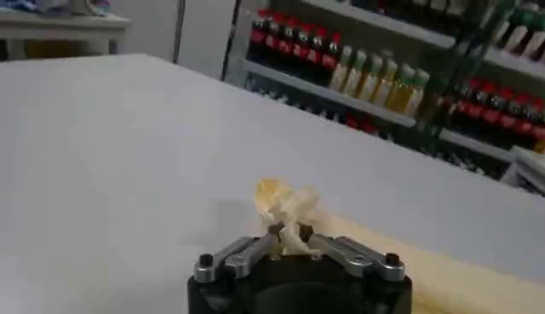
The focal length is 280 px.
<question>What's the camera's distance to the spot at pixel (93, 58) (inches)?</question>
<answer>About 21.1 in.</answer>
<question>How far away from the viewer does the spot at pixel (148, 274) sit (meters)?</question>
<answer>About 0.188 m.</answer>
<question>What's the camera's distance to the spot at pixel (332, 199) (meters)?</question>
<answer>About 0.340 m.</answer>
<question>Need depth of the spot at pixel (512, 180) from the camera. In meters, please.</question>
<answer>About 1.089 m.</answer>
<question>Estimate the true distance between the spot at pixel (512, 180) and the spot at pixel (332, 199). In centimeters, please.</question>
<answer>About 114.2 cm.</answer>
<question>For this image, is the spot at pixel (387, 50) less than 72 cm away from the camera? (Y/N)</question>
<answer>N.</answer>
